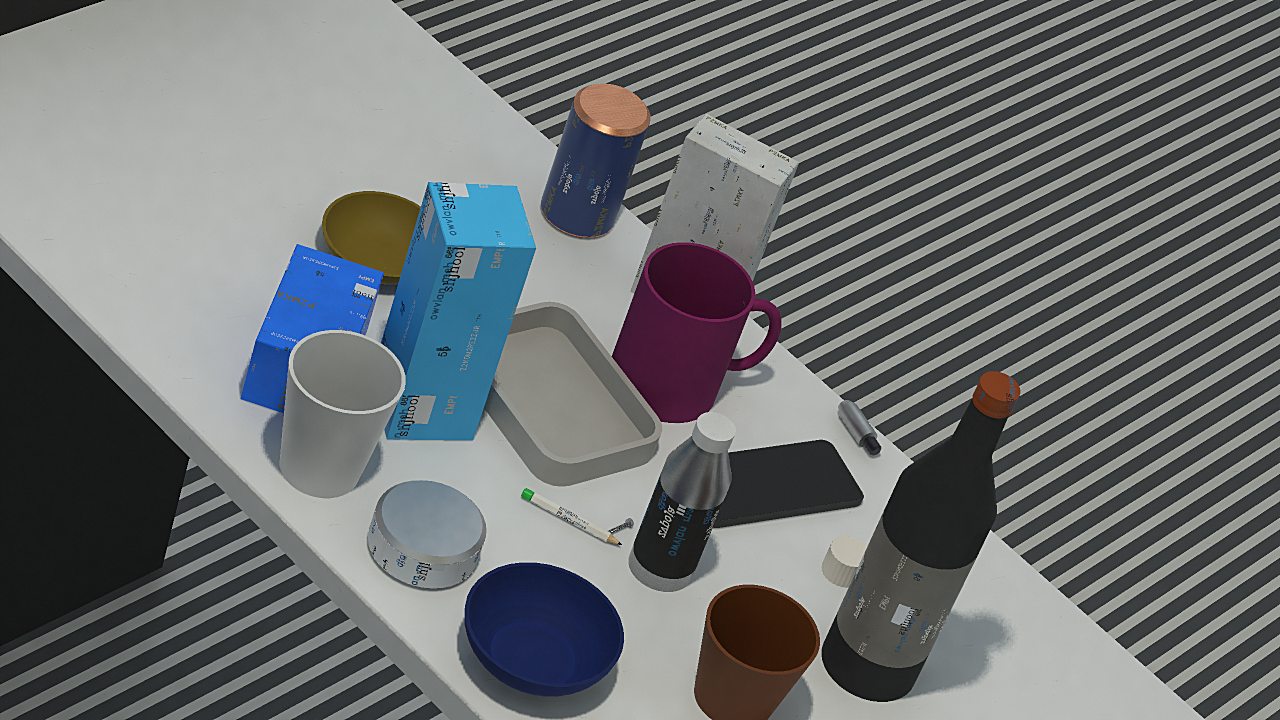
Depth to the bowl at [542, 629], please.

2.43 m

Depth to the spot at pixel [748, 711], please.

2.39 m

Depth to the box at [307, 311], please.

2.52 m

